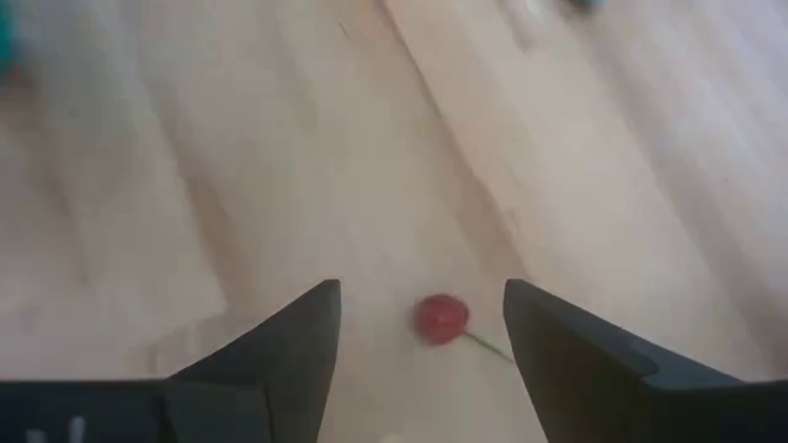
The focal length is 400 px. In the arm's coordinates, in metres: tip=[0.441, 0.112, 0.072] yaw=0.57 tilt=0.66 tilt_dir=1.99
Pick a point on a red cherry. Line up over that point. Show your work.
Red cherry: pixel (440, 319)
Going straight down, the gripper lands at: (393, 312)
Offset right in the image ≈ 0.020 m
Offset up in the image ≈ -0.004 m
Image right, in the arm's axes = (cos(yaw), sin(yaw)) = (cos(0.57), sin(0.57)) = (0.842, 0.540)
Image up, in the arm's axes = (-sin(yaw), cos(yaw)) = (-0.540, 0.842)
Move = offset right · image right + offset up · image up = 0.020 · (0.842, 0.540) + (-0.004) · (-0.540, 0.842) = (0.019, 0.007) m
Goal = tip + move = (0.441, 0.112) + (0.019, 0.007) = (0.460, 0.119) m
Length of the move = √(0.019² + 0.007²) = 0.02025 m
Lined up before the move (within 0.02 m)? 0.02025 ≥ 0.02, so no
